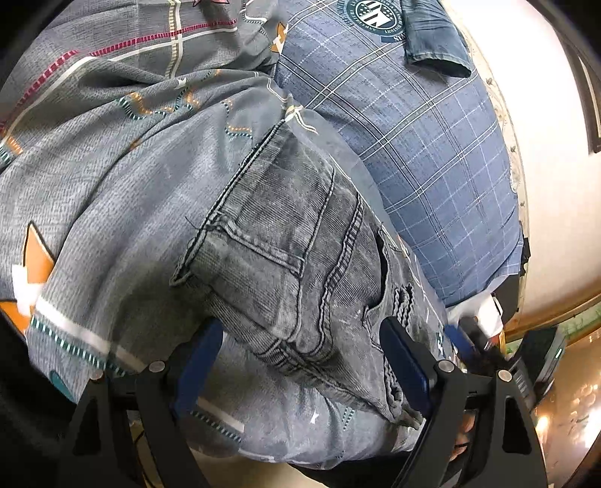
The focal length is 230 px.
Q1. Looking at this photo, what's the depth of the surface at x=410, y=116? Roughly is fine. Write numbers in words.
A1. thirty-six centimetres

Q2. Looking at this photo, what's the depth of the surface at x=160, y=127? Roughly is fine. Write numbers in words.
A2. eleven centimetres

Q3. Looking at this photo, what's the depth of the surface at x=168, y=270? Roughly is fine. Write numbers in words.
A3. eleven centimetres

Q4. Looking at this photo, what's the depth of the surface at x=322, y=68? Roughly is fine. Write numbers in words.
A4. thirty-one centimetres

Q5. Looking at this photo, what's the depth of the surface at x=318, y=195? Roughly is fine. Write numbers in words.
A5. seventeen centimetres

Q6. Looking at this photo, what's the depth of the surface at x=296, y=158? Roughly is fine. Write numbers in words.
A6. sixteen centimetres

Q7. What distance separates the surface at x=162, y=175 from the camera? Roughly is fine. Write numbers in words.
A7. eleven centimetres

